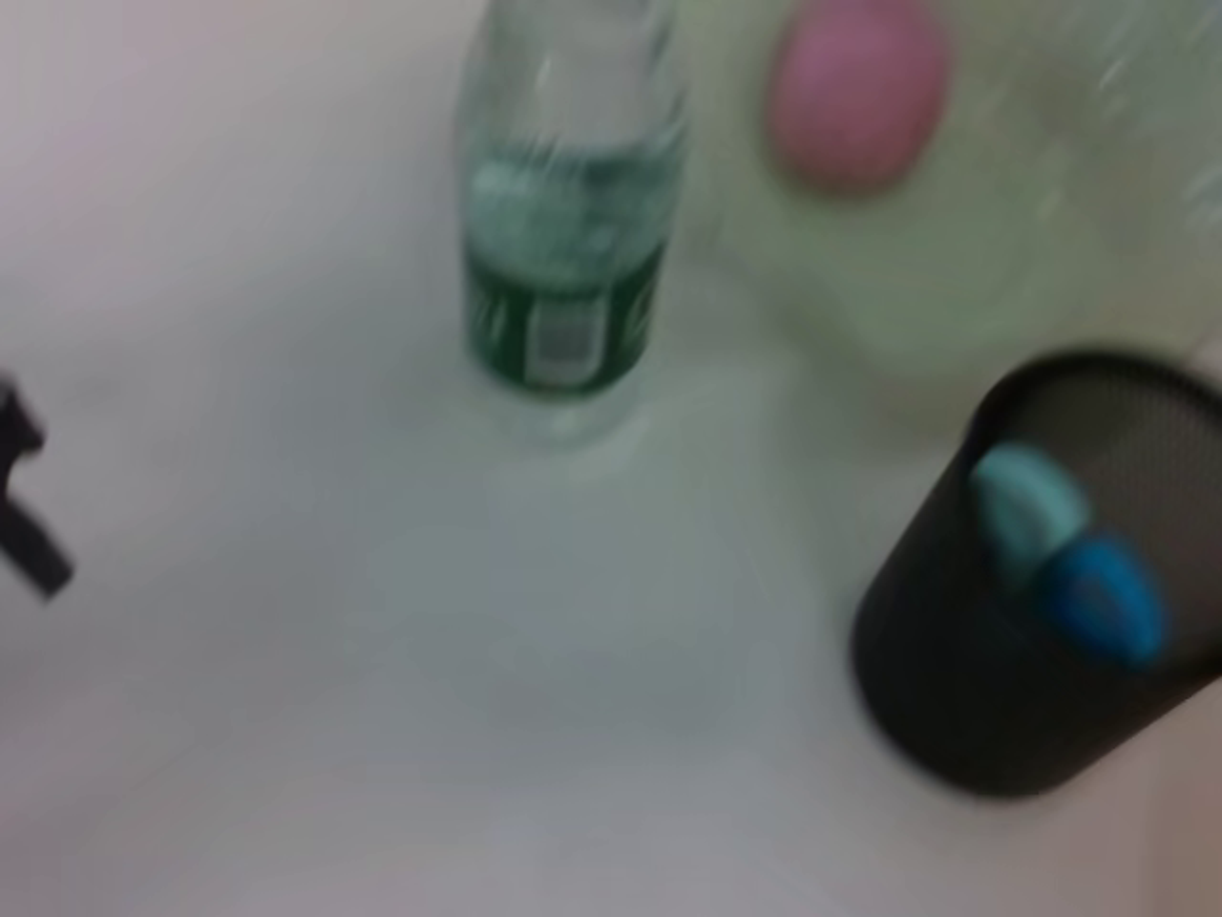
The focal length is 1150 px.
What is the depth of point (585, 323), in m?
0.32
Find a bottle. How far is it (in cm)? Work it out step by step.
Location: (564, 211)
Edge pixels: (459, 203), (676, 203)
Size in the image = 676 - 459 = 217 px
Physical size ≈ 5.7 cm
Distance from the camera = focal length × physical size / size in the image = 1150 × 5.7 / 217 = 30.2 cm
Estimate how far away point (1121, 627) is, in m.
0.28
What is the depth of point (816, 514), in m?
0.38
